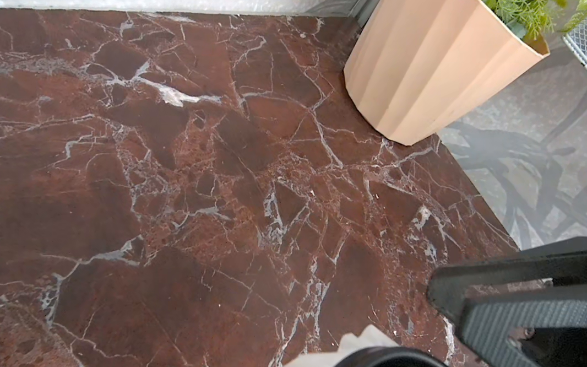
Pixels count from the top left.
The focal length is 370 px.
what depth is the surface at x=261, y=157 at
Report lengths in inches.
It's about 15 inches away.
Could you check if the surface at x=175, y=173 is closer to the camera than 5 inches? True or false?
False.
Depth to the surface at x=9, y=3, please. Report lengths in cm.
34 centimeters.
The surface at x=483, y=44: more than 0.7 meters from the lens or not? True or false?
False.
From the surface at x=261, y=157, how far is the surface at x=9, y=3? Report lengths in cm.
25 centimeters
